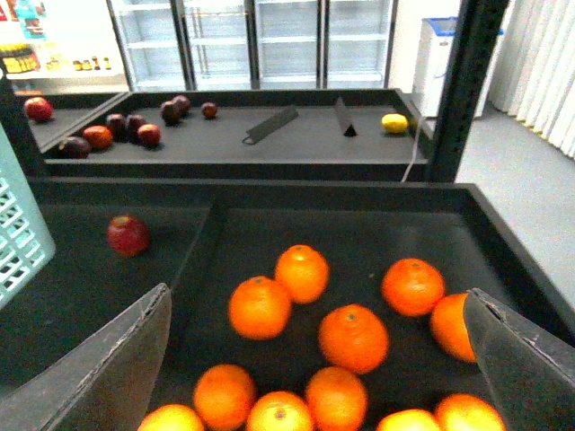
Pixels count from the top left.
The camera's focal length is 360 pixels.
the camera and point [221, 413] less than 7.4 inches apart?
no
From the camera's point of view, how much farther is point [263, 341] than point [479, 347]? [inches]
approx. 18.4 inches
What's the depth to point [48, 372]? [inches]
approx. 2.6 inches
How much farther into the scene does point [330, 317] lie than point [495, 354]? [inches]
approx. 16.9 inches
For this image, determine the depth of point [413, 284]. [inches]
approx. 21.8 inches
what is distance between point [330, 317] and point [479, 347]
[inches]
approx. 17.2 inches
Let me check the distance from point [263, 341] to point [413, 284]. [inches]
approx. 9.9 inches
